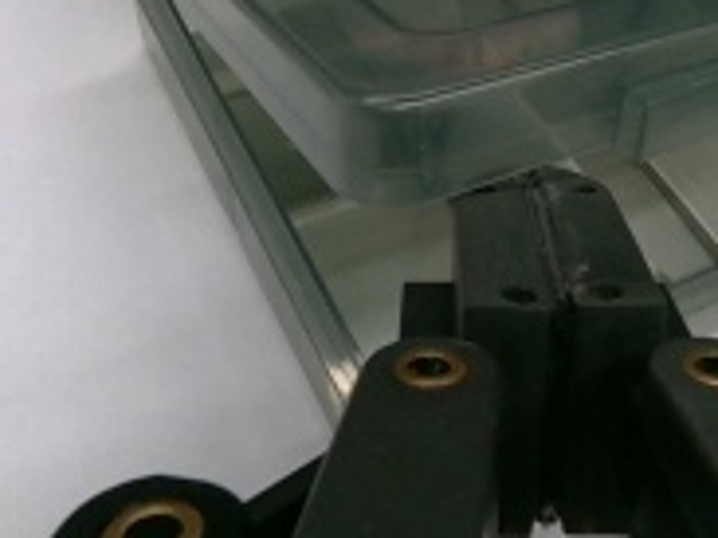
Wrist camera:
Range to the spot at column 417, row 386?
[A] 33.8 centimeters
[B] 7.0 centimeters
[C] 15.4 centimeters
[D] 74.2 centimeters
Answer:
B
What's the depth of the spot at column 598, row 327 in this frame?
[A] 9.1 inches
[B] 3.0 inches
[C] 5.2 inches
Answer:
B
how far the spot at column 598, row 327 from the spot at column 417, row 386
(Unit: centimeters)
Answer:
1.9 centimeters
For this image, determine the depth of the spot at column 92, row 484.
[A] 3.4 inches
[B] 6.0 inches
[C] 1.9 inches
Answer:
B
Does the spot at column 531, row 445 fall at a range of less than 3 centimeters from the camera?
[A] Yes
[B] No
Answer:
B
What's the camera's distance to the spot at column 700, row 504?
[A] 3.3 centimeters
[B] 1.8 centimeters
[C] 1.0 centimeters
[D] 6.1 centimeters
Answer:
D
